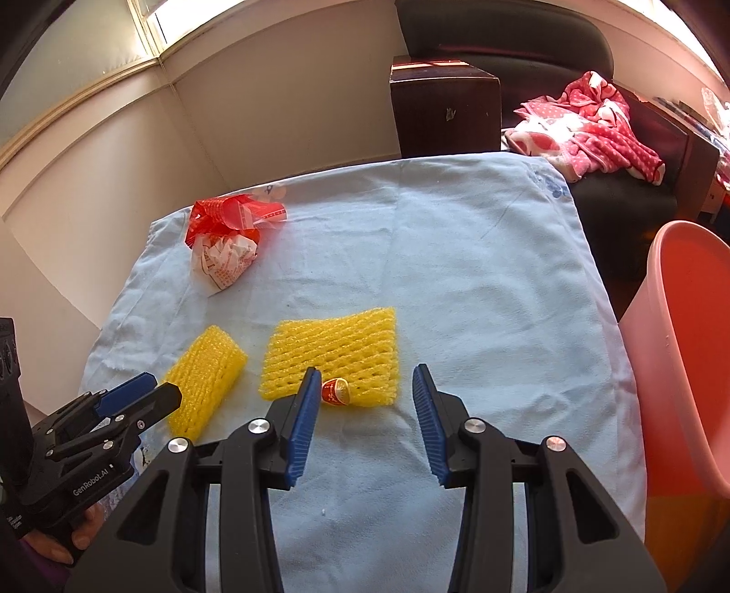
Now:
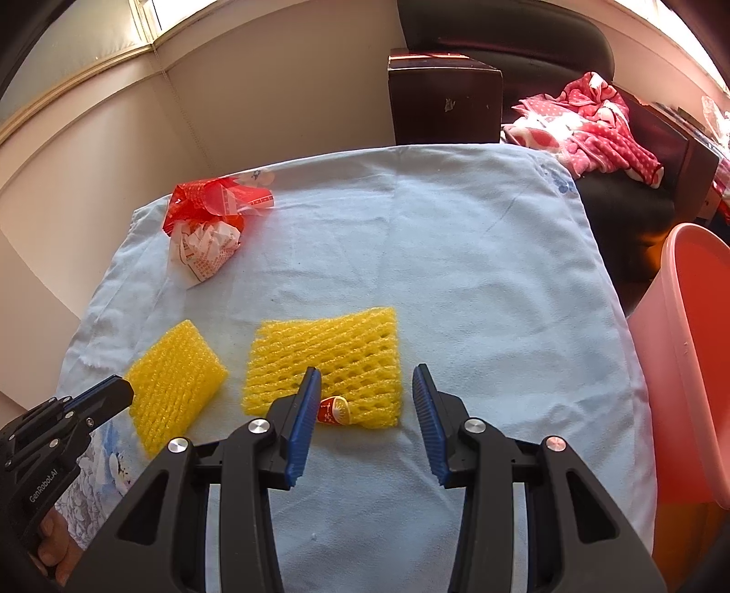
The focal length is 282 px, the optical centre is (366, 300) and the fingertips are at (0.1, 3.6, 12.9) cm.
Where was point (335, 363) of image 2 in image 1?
[339, 352]
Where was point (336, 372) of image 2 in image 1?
[341, 359]
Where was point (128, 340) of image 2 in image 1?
[152, 344]
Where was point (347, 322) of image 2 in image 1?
[352, 319]
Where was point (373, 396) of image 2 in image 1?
[370, 377]
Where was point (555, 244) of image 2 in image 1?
[545, 248]
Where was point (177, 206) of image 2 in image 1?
[197, 221]
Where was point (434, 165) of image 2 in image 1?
[434, 177]
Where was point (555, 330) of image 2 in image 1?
[542, 327]
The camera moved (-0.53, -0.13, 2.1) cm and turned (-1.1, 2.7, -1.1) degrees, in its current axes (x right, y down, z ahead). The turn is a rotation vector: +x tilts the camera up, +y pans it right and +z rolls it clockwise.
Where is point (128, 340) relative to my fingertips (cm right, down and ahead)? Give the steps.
In image 1: (152, 344)
Lens distortion: too large to triangulate
Depth by eye ≈ 18.3 cm
Right of the camera ≈ -21.3 cm
Down from the camera ≈ 3.6 cm
Offset = (right, down, depth) − fingertips = (-21.3, 3.6, 18.3) − (0.1, 3.6, 12.9) = (-21.4, 0.0, 5.4) cm
Between the fingers? no
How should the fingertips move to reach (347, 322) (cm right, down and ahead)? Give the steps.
In image 1: (352, 319)
Lens distortion: small
Without the rotation = (352, 319) rotated by (1.1, -2.7, 1.1) degrees = (338, 313)
Disparity in x = 338 − 347 = -9 px, too small to triangulate
Depth by eye ≈ 14.2 cm
Right of the camera = (x − centre x) × depth ÷ focal length = (347 − 366) × 14.2 ÷ 282 = -1.0 cm
Down from the camera = (y − centre y) × depth ÷ focal length = (322 − 300) × 14.2 ÷ 282 = 1.1 cm
Offset = (right, down, depth) − fingertips = (-1.0, 1.1, 14.2) − (0.1, 3.6, 12.9) = (-1.1, -2.5, 1.3) cm
Between the fingers? no
